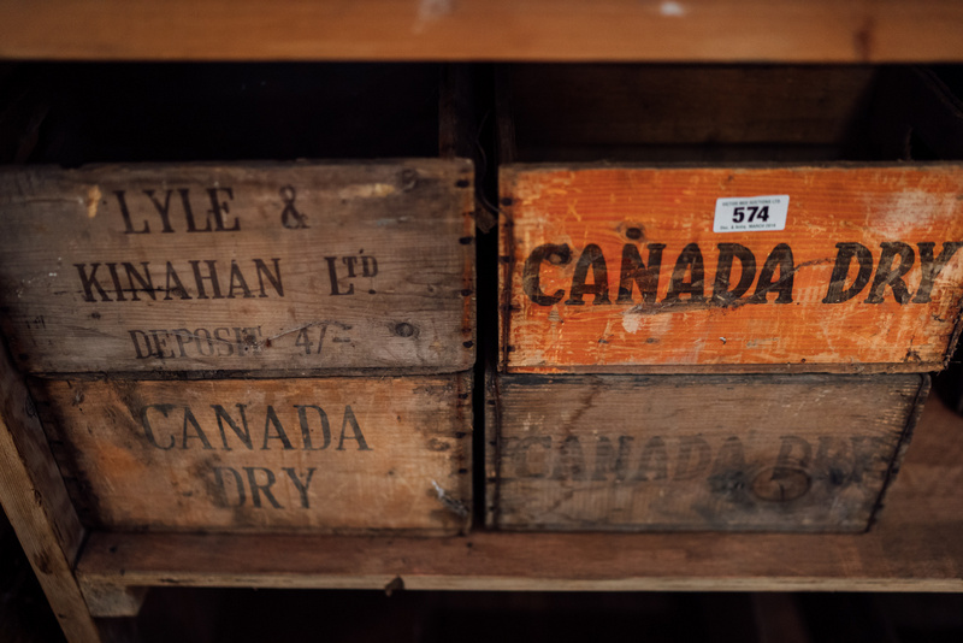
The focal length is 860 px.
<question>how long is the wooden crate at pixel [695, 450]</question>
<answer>About 430 millimetres</answer>
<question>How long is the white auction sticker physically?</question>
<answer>About 64 millimetres</answer>
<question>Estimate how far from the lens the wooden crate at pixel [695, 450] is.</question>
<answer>About 888 millimetres</answer>
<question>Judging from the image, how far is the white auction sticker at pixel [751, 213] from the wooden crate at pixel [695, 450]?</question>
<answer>About 263 millimetres</answer>
